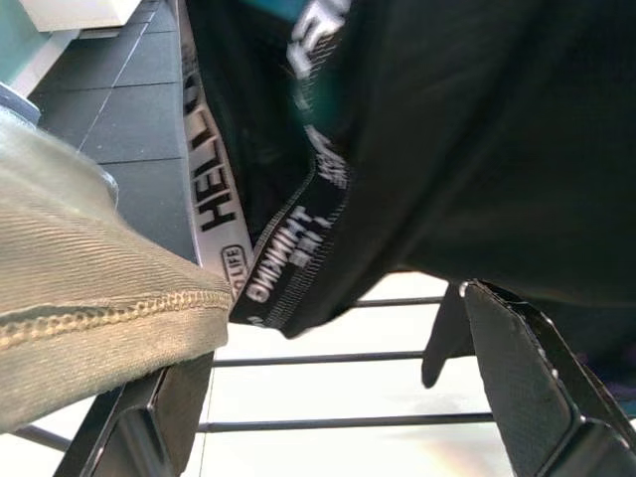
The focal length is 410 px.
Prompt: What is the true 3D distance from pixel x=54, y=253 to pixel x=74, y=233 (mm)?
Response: About 6 mm.

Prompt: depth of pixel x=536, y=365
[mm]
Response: About 75 mm.

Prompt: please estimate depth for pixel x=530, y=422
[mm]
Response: About 76 mm.

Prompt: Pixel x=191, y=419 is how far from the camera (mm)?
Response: About 83 mm.

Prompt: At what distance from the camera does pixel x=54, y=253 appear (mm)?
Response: About 68 mm.

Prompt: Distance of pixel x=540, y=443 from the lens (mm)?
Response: About 73 mm.

